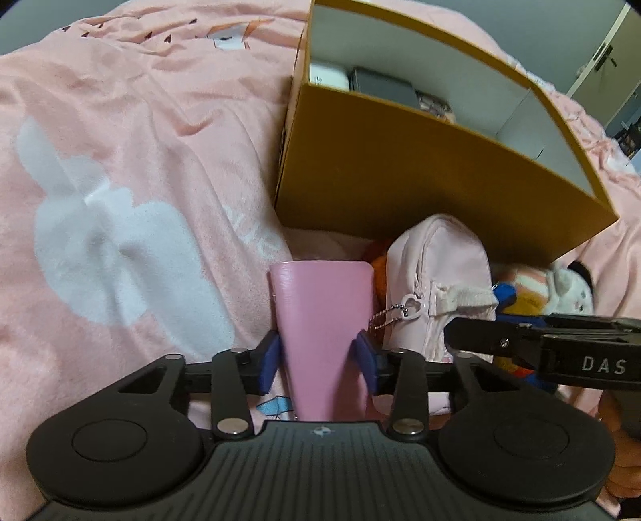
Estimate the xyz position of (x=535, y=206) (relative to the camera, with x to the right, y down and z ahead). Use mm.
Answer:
(157, -45, 177)

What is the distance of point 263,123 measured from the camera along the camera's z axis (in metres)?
0.23

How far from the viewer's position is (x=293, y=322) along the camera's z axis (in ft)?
0.46

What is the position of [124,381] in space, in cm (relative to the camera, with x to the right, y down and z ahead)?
(-5.7, 3.3, 6.7)

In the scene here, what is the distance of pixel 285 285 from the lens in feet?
0.48

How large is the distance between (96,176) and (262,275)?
4.41 inches

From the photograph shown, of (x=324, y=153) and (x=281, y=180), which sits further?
(x=281, y=180)

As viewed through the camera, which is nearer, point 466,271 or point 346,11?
point 466,271

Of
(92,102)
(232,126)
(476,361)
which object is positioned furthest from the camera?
(232,126)

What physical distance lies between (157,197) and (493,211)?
21.4cm

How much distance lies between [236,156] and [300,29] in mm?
307

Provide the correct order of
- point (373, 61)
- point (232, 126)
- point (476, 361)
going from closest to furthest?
point (476, 361) < point (232, 126) < point (373, 61)

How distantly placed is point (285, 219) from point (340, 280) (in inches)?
2.81

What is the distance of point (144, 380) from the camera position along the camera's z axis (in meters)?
0.07

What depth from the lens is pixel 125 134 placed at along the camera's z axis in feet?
0.46

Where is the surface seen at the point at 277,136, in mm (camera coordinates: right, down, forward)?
(-37, -108, 229)

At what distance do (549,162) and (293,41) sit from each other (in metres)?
0.36

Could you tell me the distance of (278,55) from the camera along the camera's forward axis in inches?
11.34

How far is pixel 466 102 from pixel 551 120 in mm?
117

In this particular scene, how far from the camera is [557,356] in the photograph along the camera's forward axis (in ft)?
0.33

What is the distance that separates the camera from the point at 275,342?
0.429 ft

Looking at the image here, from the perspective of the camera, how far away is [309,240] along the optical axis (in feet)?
0.69
